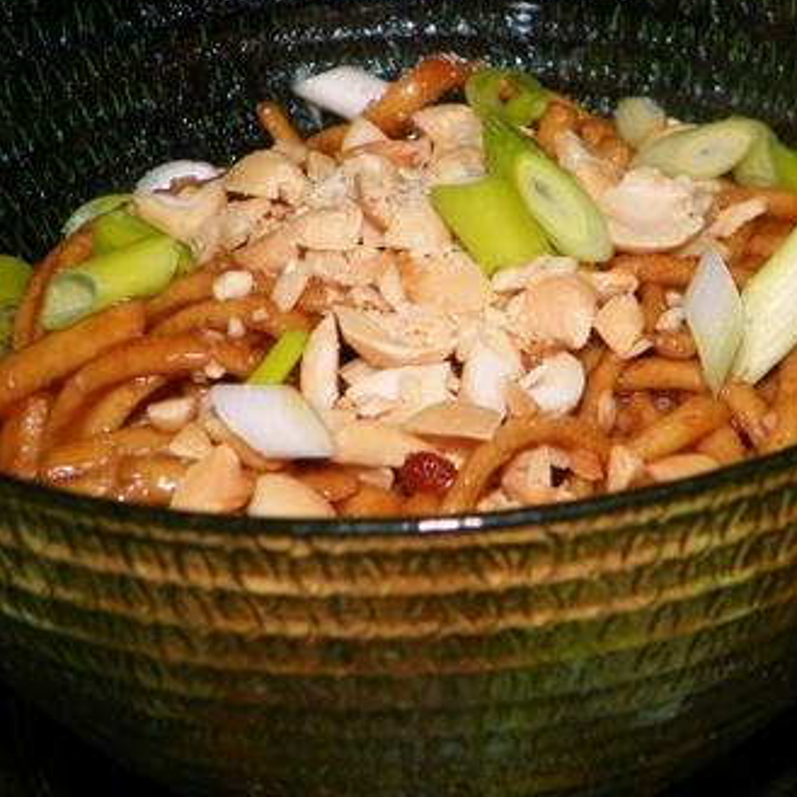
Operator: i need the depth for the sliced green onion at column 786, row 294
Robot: 37.4cm
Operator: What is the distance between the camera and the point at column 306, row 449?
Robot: 34.4cm
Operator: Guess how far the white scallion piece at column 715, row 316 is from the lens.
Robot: 36.7cm
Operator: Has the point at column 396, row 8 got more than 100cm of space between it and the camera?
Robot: nope
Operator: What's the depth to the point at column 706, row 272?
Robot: 37.3cm
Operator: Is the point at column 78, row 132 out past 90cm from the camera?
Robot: nope
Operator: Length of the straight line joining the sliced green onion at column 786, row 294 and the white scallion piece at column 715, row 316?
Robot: 1.2cm
